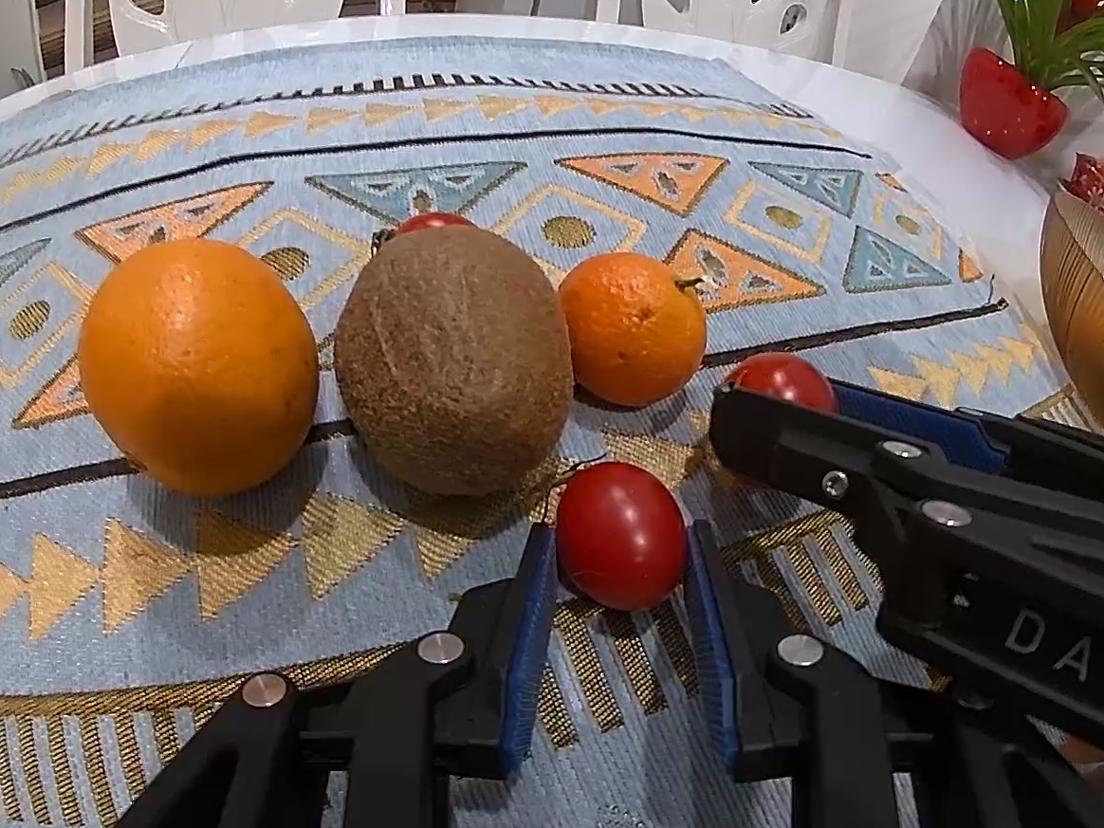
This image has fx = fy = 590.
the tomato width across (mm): 26
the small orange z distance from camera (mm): 138
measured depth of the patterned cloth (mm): 87
